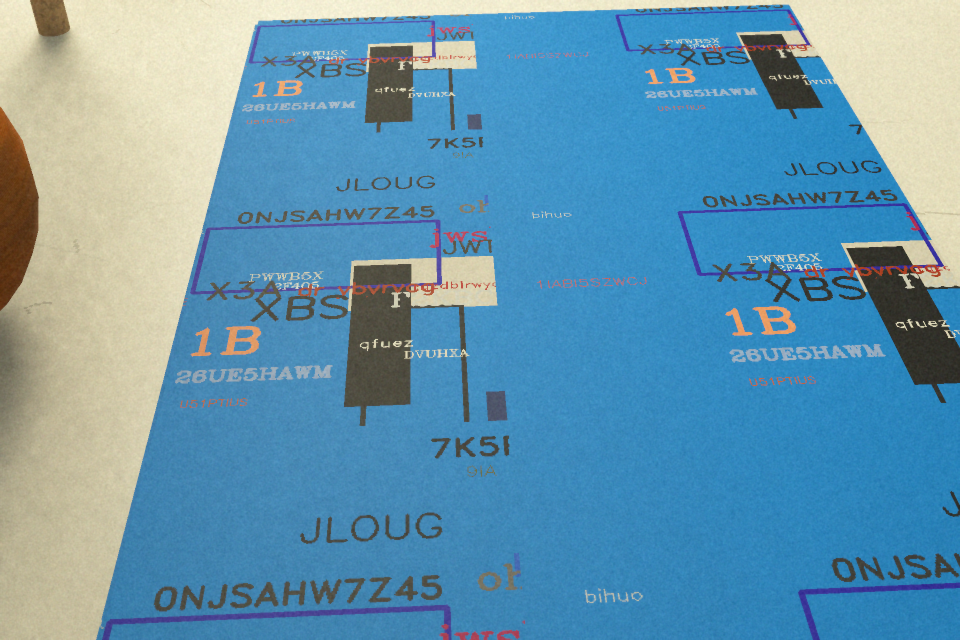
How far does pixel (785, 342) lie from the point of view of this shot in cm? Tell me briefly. It's roughly 19.4 cm from the lens.
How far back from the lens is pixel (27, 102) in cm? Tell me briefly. Estimated at 29.6 cm.
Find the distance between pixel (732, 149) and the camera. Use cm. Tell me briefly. Maybe 24.4 cm.
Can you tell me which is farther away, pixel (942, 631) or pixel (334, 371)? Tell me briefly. That would be pixel (334, 371).
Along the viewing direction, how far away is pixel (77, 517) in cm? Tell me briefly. The camera is 18.6 cm from pixel (77, 517).
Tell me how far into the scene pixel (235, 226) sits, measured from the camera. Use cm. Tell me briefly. The camera is 22.4 cm from pixel (235, 226).
